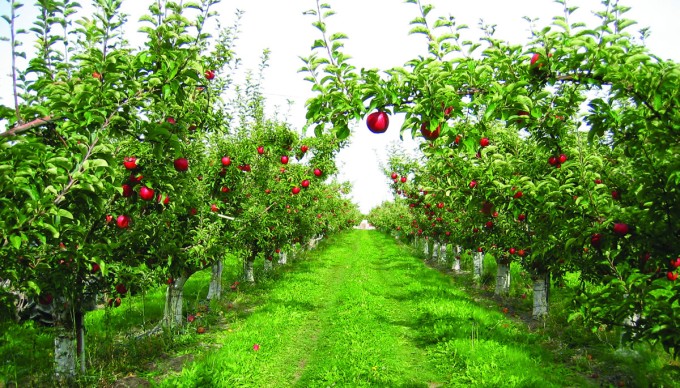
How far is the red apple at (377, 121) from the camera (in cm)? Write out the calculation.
Edge pixels: (365, 122), (389, 122)
True span ~ 16.5 cm
Span in pixels = 389 - 365 = 24 px
Focal length ~ 400 px
Distance from the camera = focal length * true span / span in pixels = 400 * 16.5 / 24 = 275.0 cm
